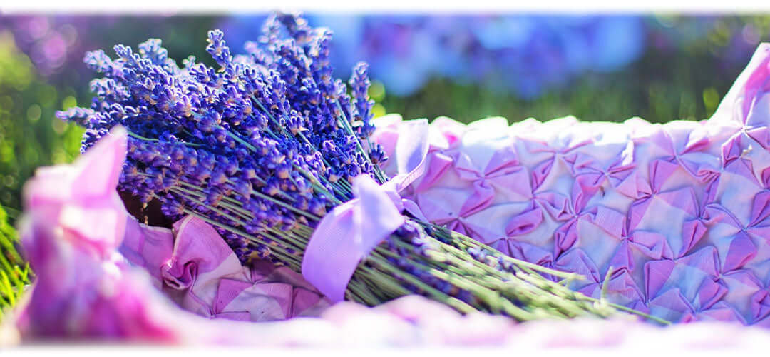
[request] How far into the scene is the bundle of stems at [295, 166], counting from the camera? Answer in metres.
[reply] about 0.534 metres
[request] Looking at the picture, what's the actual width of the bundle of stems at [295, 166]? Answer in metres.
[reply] about 0.134 metres
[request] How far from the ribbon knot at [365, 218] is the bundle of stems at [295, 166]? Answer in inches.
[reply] about 2.2 inches
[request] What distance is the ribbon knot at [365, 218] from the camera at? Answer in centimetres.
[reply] about 50.7 centimetres
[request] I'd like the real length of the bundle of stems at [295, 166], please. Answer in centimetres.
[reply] about 35.4 centimetres
